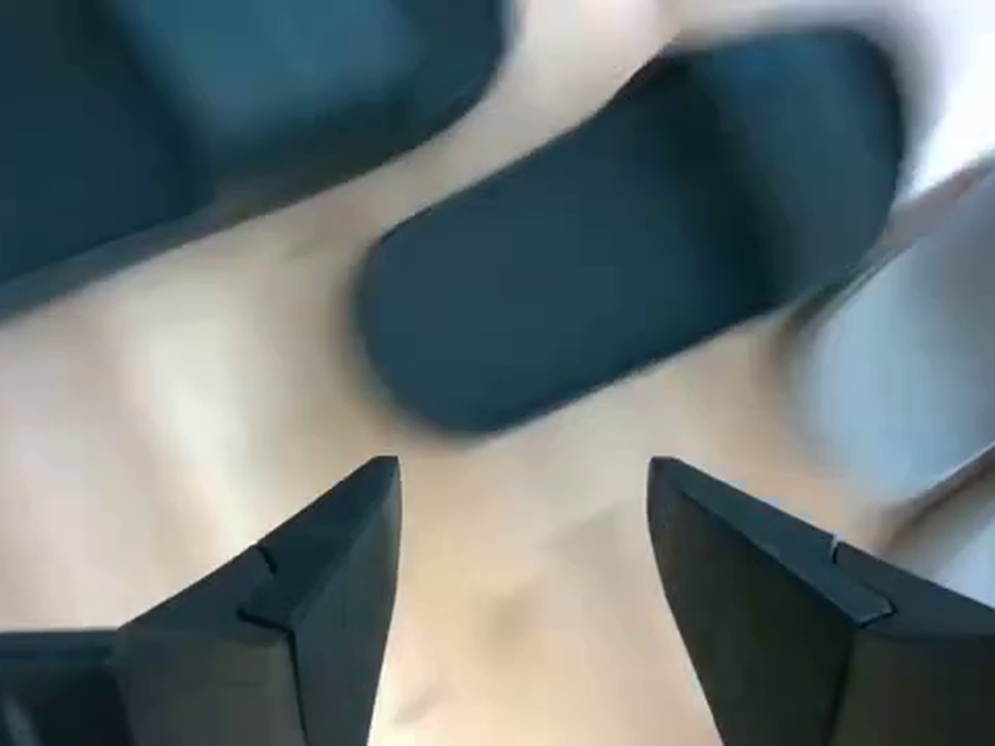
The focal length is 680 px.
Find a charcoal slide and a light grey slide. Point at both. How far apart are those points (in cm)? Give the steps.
Charcoal slide: at (647, 231), depth: about 24.2 cm
Light grey slide: at (979, 353), depth: about 25.3 cm
Offset across the image: about 13.5 cm
Depth offset = 25.3 - 24.2 = 1.1 cm
Distance = sqrt(offset across the image^2 + depth offset^2) = sqrt(13.5^2 + 1.1^2) = 13.5 cm
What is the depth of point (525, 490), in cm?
23.6
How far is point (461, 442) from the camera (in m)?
0.23
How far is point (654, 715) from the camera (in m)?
0.24
